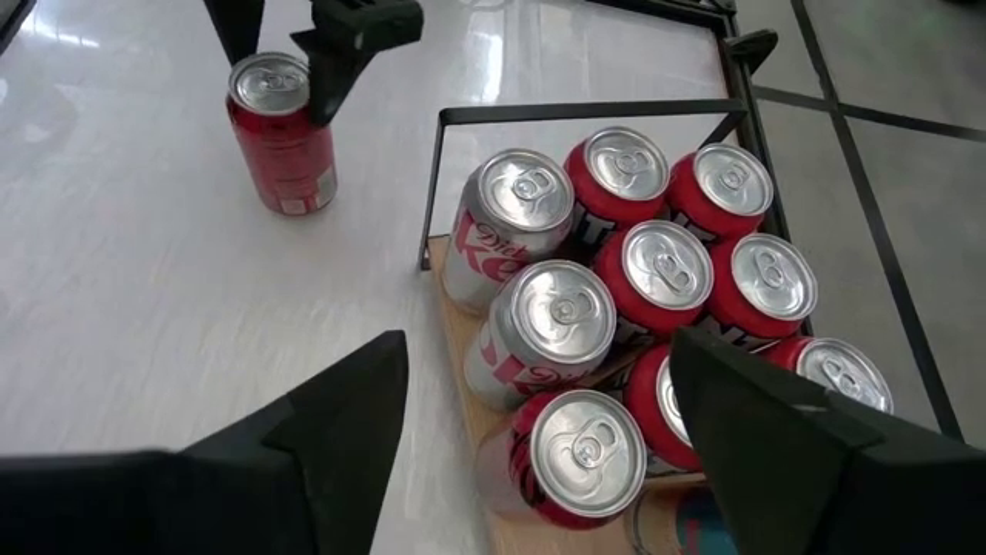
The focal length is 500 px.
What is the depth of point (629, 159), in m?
0.30
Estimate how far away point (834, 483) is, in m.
0.07
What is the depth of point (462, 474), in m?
0.37
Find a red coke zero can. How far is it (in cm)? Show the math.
Position in the image: (720, 190)
Endpoints: (675, 163), (760, 220)
Span in the image = √((760 − 675)² + (220 − 163)²) = 102 px
Actual span ≈ 6.1 cm
Depth = focal length × actual span / span in the image = 500 × 6.1 / 102 = 29.9 cm
